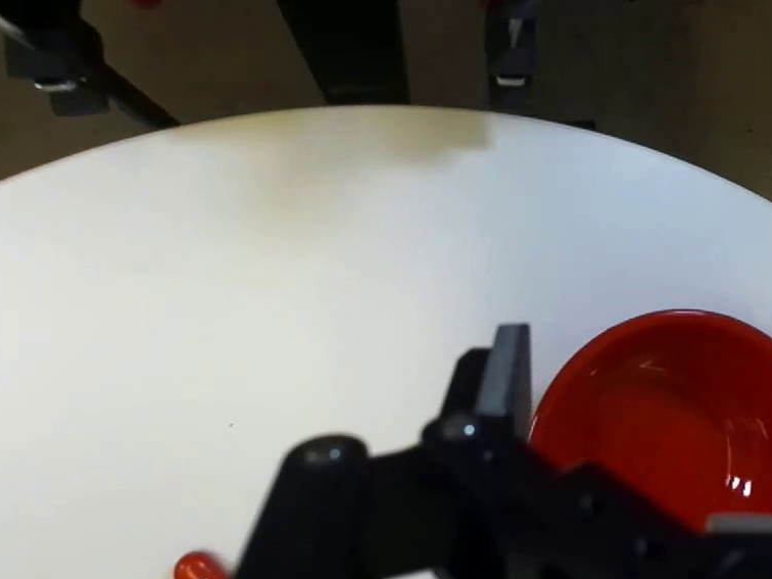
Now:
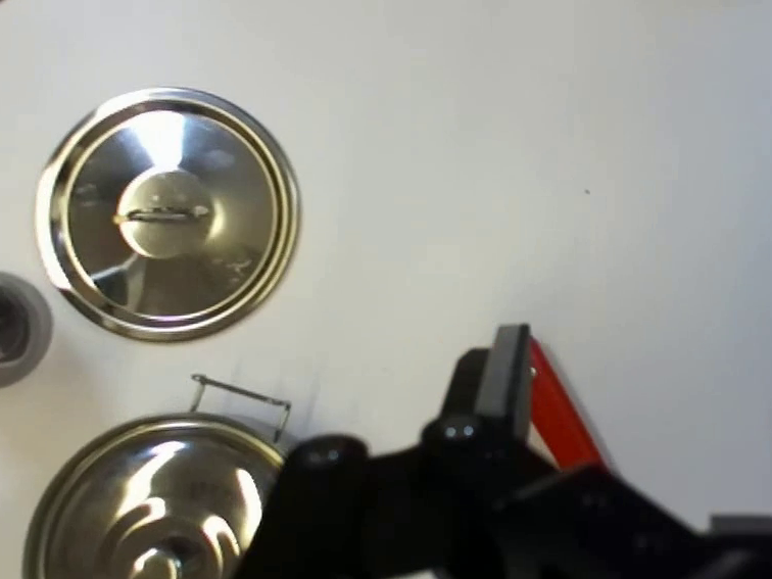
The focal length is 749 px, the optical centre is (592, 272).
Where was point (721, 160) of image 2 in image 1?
[343, 377]
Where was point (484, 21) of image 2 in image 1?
[122, 311]
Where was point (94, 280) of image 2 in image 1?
out of view
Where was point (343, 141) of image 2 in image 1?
[17, 436]
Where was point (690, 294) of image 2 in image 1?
hidden
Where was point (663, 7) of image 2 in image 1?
[272, 267]
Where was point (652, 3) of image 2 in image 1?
[262, 266]
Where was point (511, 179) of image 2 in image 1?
[171, 433]
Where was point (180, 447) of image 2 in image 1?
out of view
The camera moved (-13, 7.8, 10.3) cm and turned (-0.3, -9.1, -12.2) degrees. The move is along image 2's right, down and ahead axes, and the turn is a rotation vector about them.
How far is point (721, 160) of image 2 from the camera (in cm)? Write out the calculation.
Match in image 1: (343, 377)
Lens distortion: small
Corrected for the turn = (343, 377) rotated by (0.3, 9.1, 12.2) degrees = (454, 328)
Shift in x = 454 - 721 = -267 px
Pixels from centre = 454 - 592 = -138 px
Depth = (focal length · move right - pixels from centre · move ahead) / shift = (749 · (-13) - (-138) · 10.3) / (-267) = (-9737 - (-1421.4)) / (-267) = -8315.6 / (-267) = 31.1 cm
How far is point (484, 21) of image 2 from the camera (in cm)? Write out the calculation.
Match in image 1: (122, 311)
Lens distortion: small
Corrected for the turn = (122, 311) rotated by (0.3, 9.1, 12.2) degrees = (276, 224)
Shift in x = 276 - 484 = -208 px
Pixels from centre = 276 - 592 = -316 px
Depth = (focal length · move right - pixels from centre · move ahead) / shift = (749 · (-13) - (-316) · 10.3) / (-208) = (-9737 - (-3254.8)) / (-208) = -6482.2 / (-208) = 31.2 cm
